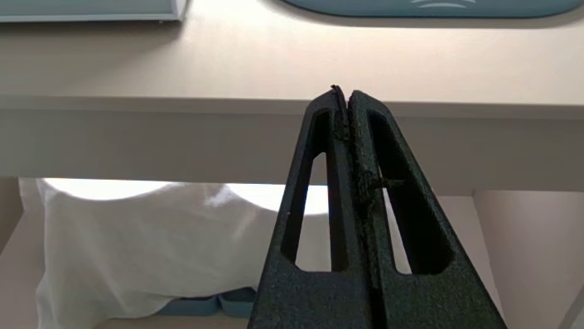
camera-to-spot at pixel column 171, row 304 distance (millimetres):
802
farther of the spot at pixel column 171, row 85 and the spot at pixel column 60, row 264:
spot at pixel column 60, row 264
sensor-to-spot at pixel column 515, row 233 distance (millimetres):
771
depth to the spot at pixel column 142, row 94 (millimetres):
408
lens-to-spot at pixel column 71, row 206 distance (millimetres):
692
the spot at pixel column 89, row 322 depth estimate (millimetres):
793
